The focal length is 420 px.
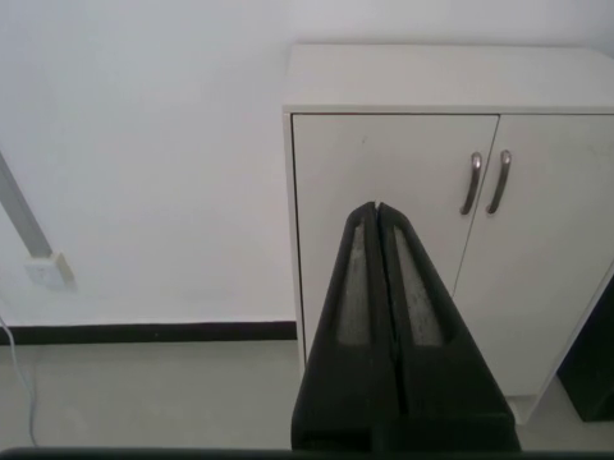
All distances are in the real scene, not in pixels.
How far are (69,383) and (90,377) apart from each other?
0.04m

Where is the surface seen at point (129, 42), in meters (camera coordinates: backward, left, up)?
(-0.670, 0.270, 0.288)

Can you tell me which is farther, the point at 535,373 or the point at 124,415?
the point at 124,415

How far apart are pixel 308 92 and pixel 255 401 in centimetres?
77.5

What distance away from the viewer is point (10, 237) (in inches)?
35.80

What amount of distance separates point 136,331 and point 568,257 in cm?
97.7

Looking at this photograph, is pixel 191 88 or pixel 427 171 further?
pixel 191 88

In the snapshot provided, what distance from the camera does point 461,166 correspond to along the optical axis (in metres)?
0.49

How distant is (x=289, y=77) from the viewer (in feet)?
1.67

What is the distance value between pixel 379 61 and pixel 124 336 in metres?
0.92

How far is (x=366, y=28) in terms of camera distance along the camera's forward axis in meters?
0.65

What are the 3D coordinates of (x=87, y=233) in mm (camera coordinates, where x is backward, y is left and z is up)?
(-899, 447, -7)

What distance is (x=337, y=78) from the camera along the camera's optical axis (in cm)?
50.7

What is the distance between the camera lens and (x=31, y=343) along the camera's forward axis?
1118 millimetres

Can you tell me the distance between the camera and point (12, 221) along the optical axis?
0.86 metres

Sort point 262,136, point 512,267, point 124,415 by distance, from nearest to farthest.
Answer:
point 512,267
point 262,136
point 124,415

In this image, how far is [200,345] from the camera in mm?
1102

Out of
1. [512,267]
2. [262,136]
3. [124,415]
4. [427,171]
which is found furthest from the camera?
[124,415]

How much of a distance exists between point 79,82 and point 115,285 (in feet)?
1.54

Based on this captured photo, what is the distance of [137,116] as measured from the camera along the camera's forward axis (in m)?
0.74

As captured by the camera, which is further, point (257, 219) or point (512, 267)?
point (257, 219)

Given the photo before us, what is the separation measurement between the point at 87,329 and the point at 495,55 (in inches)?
42.52

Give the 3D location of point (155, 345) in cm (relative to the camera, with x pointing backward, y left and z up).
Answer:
(-110.8, 38.6, -29.8)
